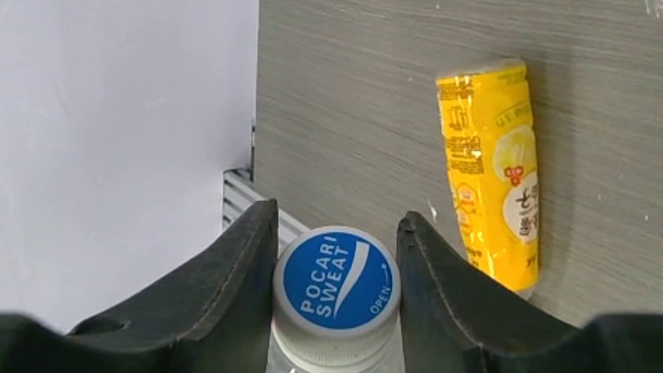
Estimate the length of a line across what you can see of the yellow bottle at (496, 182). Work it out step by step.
True span: about 6.5 cm
Opposite edges: (450, 188), (538, 178)
Apparent span = sqrt((538 - 450)^2 + (188 - 178)^2) = 89 px
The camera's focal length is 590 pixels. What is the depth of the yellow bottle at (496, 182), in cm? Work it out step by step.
Distance from the camera = focal length * true span / apparent span = 590 * 6.5 / 89 = 43.1 cm
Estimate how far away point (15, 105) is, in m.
0.66
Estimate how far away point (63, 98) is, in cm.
68.9
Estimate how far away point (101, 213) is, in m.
0.77
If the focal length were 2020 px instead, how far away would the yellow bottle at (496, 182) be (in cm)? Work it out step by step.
Distance from the camera = focal length * true span / apparent span = 2020 * 6.5 / 89 = 147.5 cm
